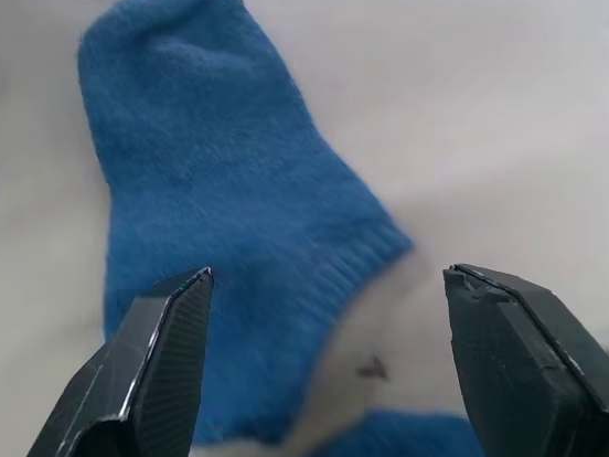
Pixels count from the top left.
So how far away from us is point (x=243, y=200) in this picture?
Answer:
13.8 cm
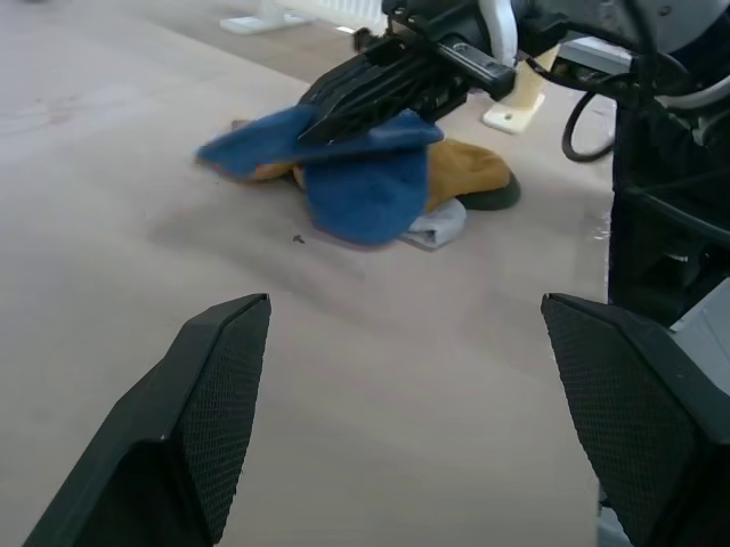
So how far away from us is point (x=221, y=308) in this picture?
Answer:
9.2 cm
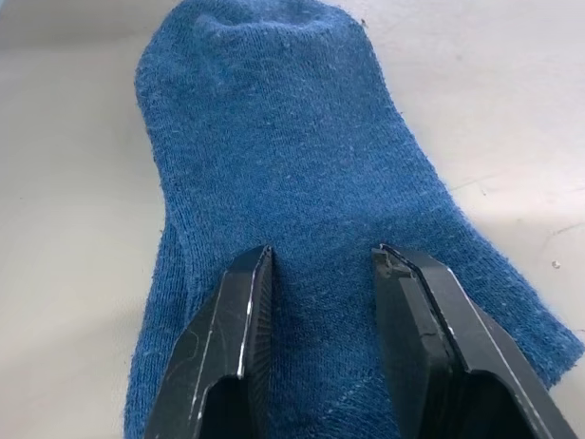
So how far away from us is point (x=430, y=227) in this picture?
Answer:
10.0 cm
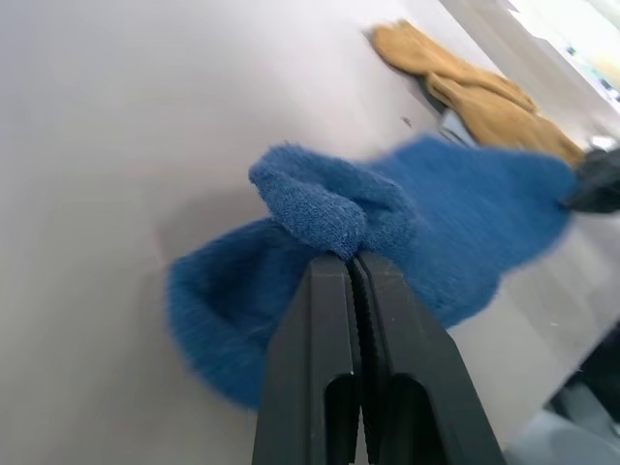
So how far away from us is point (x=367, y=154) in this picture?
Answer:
22.1 cm
